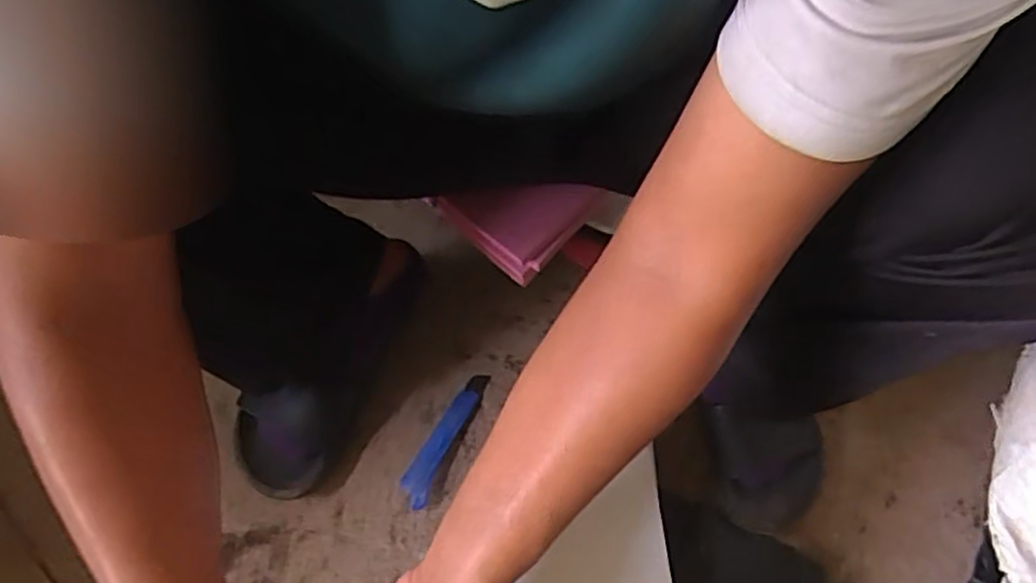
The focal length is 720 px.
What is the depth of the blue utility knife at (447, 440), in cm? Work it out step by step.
Opposite edges: (478, 374), (409, 507)
Actual span across the view ≈ 15.9 cm
Apparent span = √((478 − 409)² + (507 − 374)²) = 150 px
Distance from the camera = focal length × actual span ÷ apparent span = 720 × 15.9 ÷ 150 = 76.3 cm
